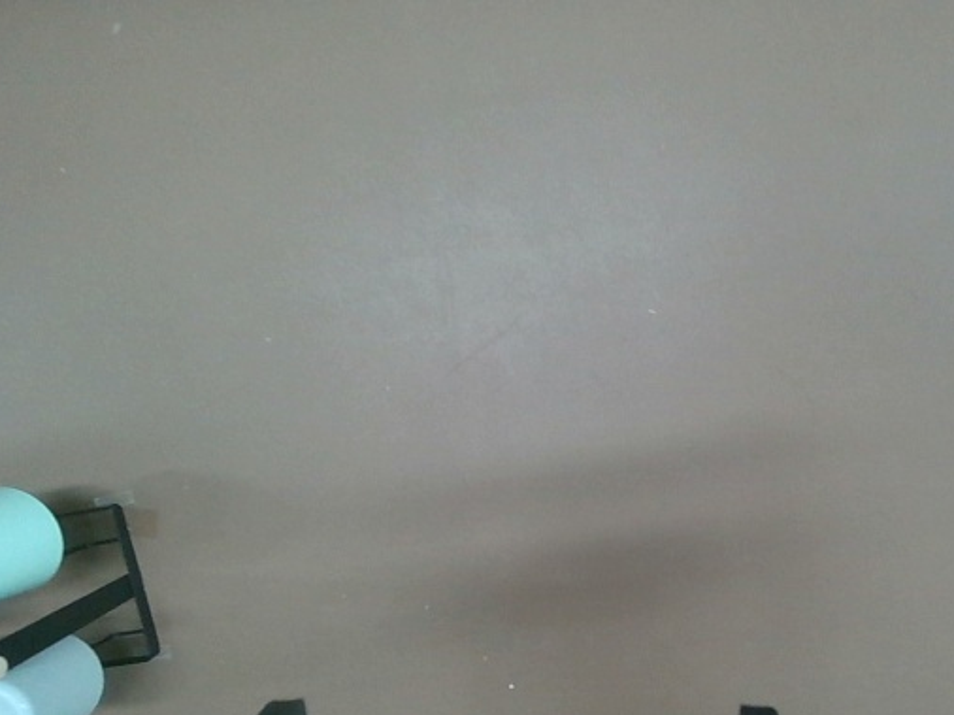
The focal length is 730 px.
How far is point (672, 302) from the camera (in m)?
0.581
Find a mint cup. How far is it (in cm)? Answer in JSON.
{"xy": [10, 546], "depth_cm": 47.3}
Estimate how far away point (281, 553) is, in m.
0.593
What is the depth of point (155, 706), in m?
0.607
